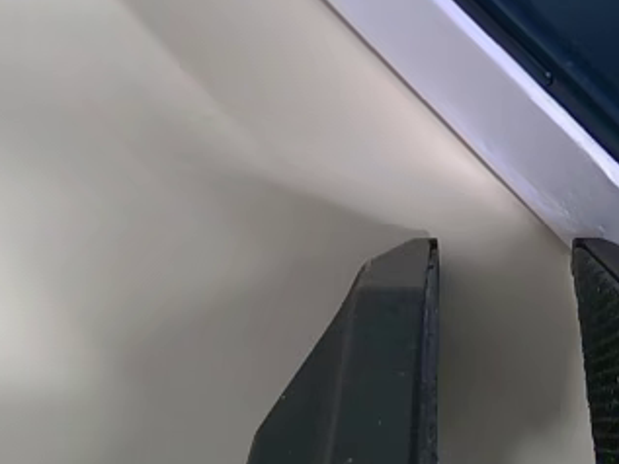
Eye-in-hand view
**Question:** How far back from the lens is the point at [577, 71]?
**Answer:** Looks like 8.8 centimetres.

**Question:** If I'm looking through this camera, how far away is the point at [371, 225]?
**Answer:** 10.4 centimetres, roughly.

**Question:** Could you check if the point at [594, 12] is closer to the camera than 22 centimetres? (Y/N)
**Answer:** Y

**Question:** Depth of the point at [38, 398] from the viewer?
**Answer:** About 9.5 centimetres from the camera.

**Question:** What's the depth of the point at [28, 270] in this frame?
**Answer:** I'd estimate 9.9 centimetres.

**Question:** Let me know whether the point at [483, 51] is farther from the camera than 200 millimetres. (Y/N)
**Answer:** N

